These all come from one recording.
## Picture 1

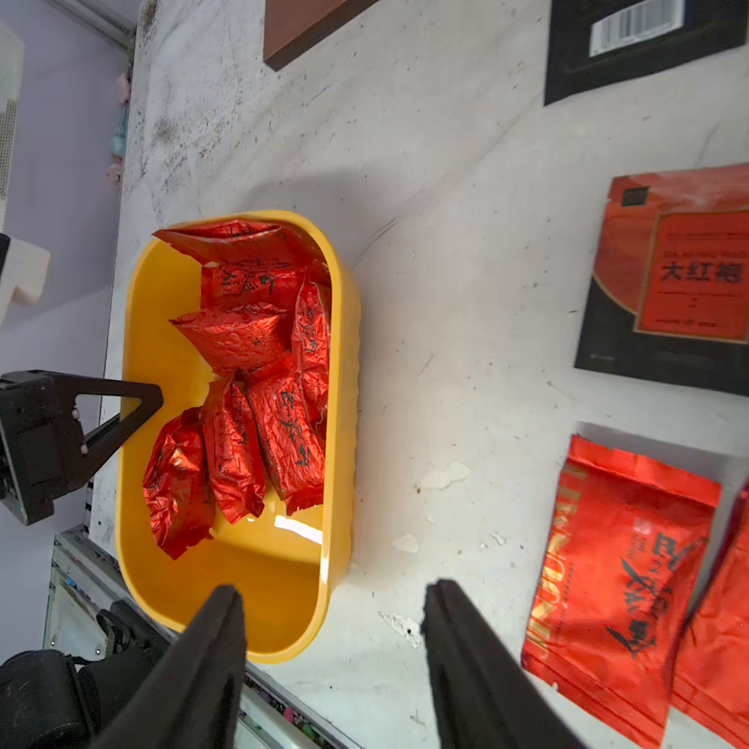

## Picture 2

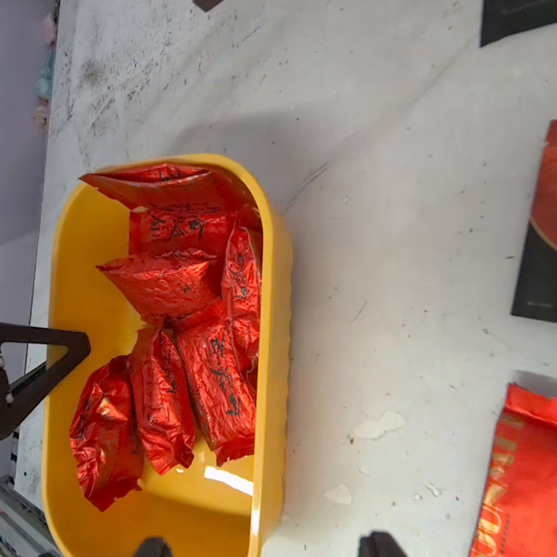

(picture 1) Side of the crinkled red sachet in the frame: left.
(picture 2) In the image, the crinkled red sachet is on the left.
